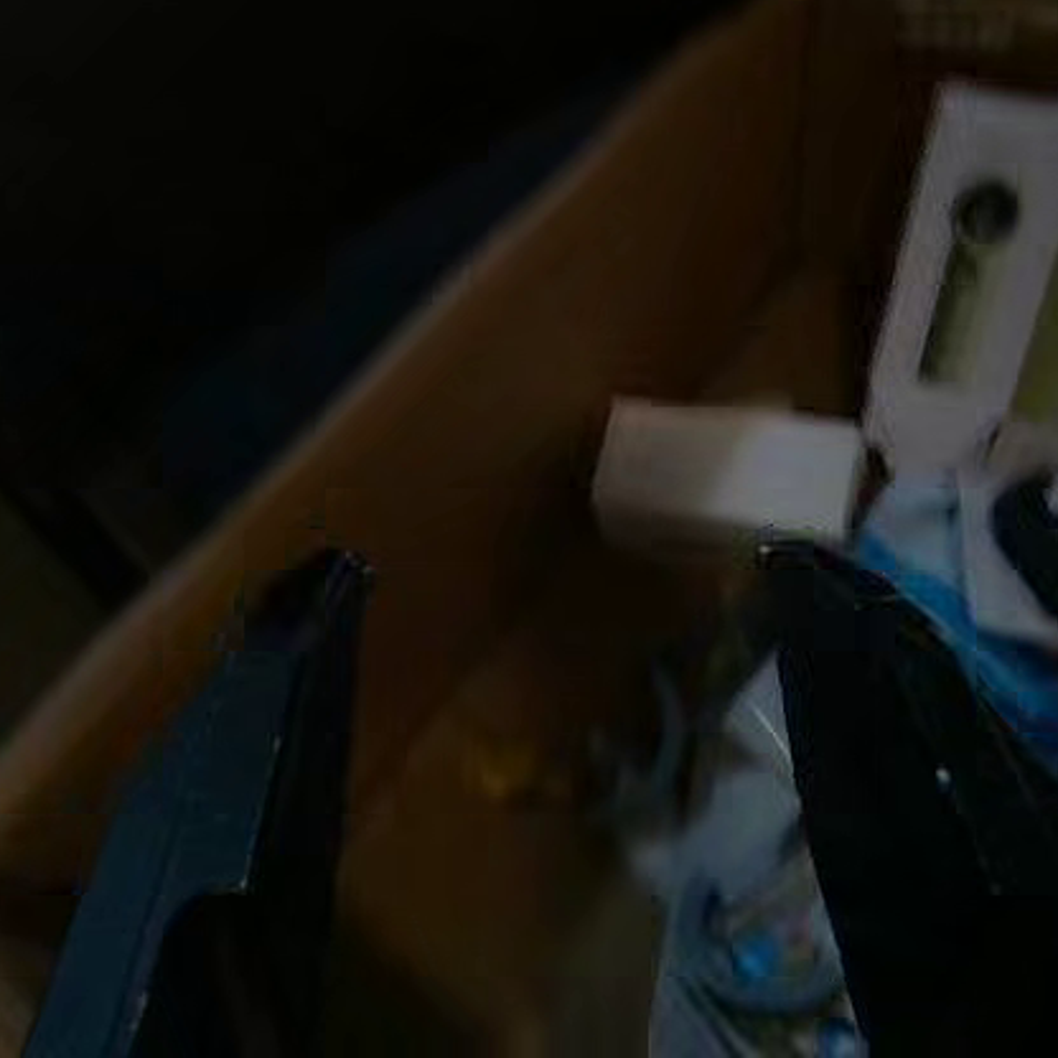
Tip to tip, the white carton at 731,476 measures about 9.2 cm.
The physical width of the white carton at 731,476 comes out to 5.1 cm.
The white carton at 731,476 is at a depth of 36.3 cm.
